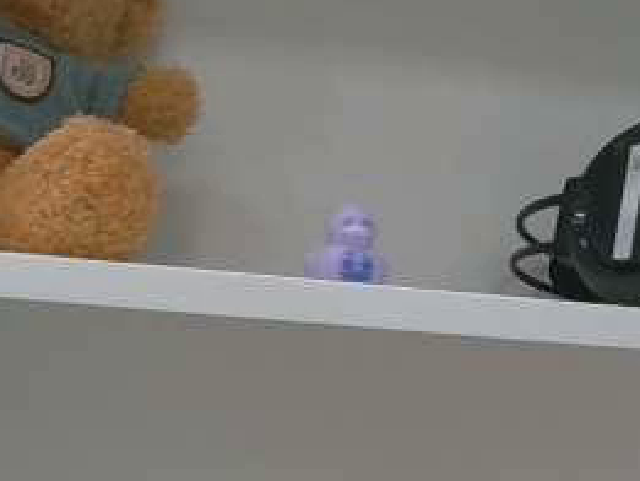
Q: Which sits closer to the camera, the spot at (535, 386) or the spot at (89, 190), in this frame? Reply in plain English.
A: Going with the spot at (89, 190).
Q: The spot at (236, 384) is how far from the camera? Answer in meters. Reply in plain English.
A: Around 0.617m.
Q: What's the straight distance from the spot at (516, 438) over to the spot at (611, 465)? Answer in meters. Reply in plain English.
A: Looks like 0.070m.
Q: Compared with the spot at (584, 241), is the spot at (516, 438) closer to the camera?
A: No
Q: 1m: is the spot at (611, 465) farther than that from the camera?
A: No
